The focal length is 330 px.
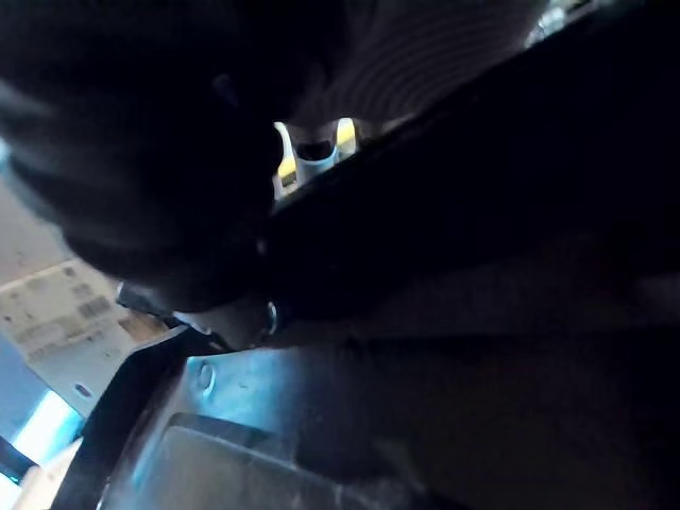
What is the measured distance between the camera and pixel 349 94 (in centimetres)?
17.1

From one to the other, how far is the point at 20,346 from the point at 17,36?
4.004 feet

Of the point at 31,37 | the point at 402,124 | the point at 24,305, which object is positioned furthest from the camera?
the point at 24,305

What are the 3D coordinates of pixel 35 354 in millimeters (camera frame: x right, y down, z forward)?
(-866, 255, 991)

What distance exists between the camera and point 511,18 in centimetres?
15.8

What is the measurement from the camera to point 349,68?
147 mm

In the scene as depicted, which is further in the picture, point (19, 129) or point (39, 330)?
point (39, 330)

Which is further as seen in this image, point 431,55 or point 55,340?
point 55,340

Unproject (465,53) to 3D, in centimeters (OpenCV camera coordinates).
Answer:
(7.1, -10.8, 16.7)

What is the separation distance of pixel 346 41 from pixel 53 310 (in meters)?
1.171

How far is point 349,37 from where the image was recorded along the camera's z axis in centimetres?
12.1

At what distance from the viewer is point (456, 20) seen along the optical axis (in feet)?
0.499

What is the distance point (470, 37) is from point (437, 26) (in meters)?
0.020

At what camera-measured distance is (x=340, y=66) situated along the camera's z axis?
126mm

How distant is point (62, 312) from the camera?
96.7 cm

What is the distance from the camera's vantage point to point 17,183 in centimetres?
11.3

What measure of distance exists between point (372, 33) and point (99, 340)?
1.165m

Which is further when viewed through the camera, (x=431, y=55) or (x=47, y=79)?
(x=431, y=55)

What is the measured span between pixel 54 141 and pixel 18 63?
22 millimetres

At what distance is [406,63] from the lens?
16.4cm

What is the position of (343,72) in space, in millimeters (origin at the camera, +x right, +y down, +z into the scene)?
(8, -86, 146)

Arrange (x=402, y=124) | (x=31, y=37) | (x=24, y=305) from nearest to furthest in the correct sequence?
1. (x=31, y=37)
2. (x=402, y=124)
3. (x=24, y=305)
